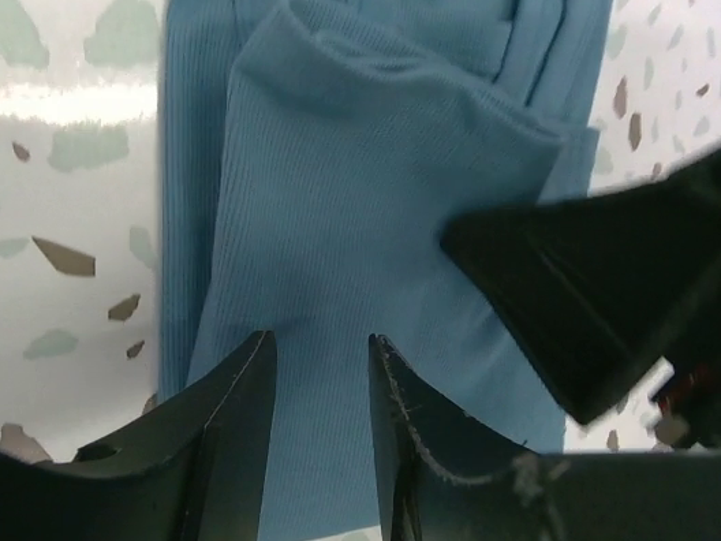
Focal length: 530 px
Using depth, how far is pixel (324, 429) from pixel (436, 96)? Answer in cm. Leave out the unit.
11.9

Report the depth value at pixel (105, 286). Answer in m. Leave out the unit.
0.157

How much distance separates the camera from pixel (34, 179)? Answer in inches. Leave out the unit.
5.6

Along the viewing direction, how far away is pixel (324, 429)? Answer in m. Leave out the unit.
0.192

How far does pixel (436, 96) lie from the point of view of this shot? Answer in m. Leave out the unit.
0.155

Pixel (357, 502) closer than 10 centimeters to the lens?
no

